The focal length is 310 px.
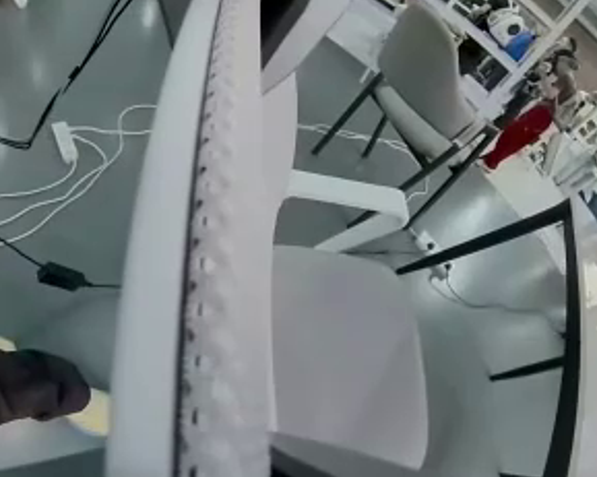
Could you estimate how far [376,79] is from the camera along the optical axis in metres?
1.281

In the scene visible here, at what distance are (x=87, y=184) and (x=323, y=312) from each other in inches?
34.91

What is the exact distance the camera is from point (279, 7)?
15.4 centimetres

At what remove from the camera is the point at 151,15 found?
1.646 metres

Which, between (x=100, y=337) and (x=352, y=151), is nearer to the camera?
(x=100, y=337)

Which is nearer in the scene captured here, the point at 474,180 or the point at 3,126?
the point at 3,126

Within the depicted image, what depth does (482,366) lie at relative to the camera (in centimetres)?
134.3

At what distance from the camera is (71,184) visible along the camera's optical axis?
2.878 ft

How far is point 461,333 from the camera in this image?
1371 mm

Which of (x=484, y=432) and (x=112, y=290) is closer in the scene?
(x=112, y=290)

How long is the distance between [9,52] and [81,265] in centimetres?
130.2

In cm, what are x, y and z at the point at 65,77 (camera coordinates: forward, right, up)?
(109.7, -100.0, 77.3)

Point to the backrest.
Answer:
[203, 263]

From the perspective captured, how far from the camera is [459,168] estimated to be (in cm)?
117.8

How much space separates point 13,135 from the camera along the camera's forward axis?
85.3cm

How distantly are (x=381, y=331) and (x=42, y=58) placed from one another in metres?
1.791

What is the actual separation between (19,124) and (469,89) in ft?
9.505

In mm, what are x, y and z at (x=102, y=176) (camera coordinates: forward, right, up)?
(950, -671, 236)
